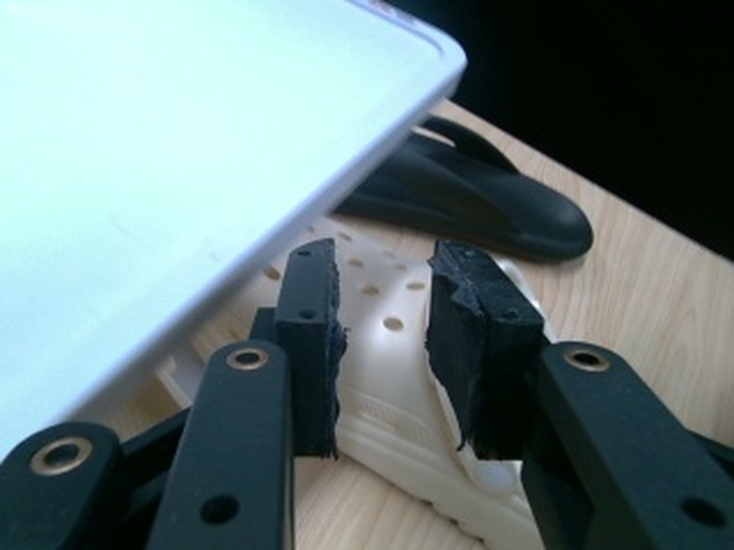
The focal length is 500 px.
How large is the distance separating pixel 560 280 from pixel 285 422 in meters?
0.38

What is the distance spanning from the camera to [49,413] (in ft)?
0.25

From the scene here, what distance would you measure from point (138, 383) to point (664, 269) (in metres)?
0.47

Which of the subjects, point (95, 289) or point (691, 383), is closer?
point (95, 289)

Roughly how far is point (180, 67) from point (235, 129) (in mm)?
35

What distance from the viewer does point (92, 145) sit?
0.12m

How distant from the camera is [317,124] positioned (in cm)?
14.8

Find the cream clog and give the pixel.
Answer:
[400, 388]

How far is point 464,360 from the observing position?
87 mm

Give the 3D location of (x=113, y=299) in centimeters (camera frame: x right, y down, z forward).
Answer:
(-4.9, 0.5, 9.3)

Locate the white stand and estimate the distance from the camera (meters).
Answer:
(79, 173), 0.112 meters

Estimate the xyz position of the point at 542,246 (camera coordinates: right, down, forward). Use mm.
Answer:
(134, -22, 392)

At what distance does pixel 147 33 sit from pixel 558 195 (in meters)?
0.35

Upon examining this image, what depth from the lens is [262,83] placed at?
0.512 feet

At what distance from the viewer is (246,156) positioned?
13.0cm

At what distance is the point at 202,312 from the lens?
0.10m

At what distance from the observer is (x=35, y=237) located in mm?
98

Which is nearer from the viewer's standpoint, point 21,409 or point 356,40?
point 21,409

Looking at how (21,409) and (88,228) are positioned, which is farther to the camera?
(88,228)
